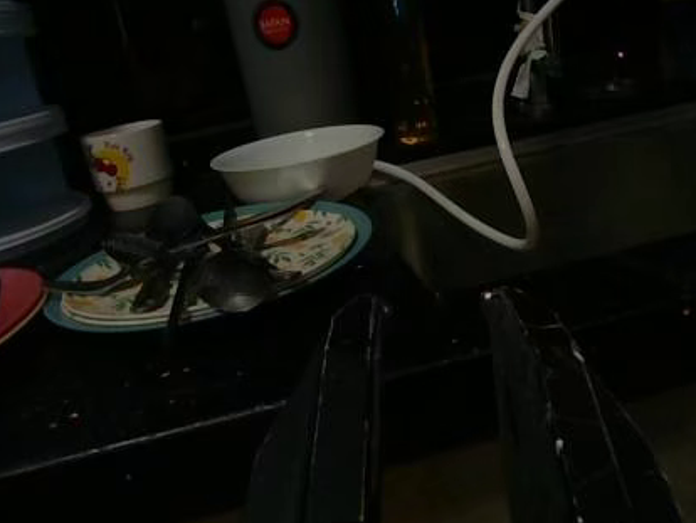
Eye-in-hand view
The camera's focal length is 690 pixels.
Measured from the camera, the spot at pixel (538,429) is 7.6 cm away.
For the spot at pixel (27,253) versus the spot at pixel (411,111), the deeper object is the spot at pixel (411,111).
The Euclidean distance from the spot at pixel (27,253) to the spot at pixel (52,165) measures 16.1 cm.
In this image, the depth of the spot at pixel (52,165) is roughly 76.9 cm.
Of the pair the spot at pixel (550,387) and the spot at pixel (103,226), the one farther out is the spot at pixel (103,226).
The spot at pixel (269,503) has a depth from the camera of 7.0 cm.
